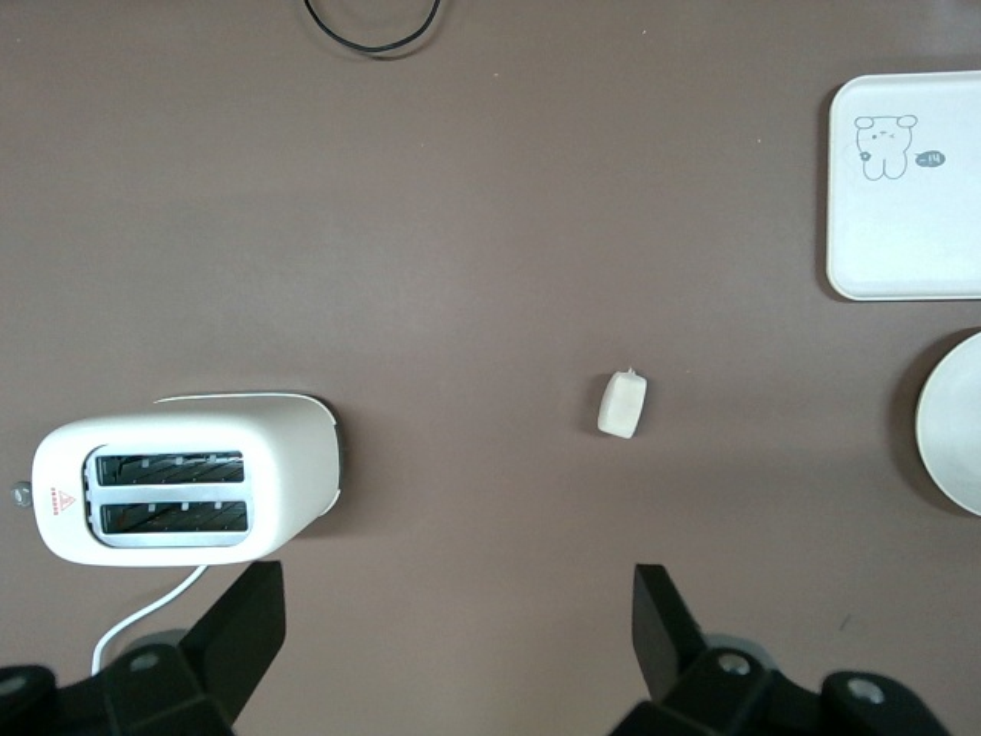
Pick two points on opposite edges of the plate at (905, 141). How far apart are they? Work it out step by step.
Physical span: about 22.2 cm
Opposite edges: (903, 74), (903, 299)
Apparent span = 299 - 74 = 225 px
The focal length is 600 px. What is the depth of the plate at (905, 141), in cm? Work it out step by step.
Depth = focal length * physical span / apparent span = 600 * 22.2 / 225 = 59.2 cm
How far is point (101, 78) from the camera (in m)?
0.635
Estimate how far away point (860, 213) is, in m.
0.596
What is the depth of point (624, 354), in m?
0.623
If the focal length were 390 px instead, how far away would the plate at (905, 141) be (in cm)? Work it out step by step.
Depth = focal length * physical span / apparent span = 390 * 22.2 / 225 = 38.5 cm
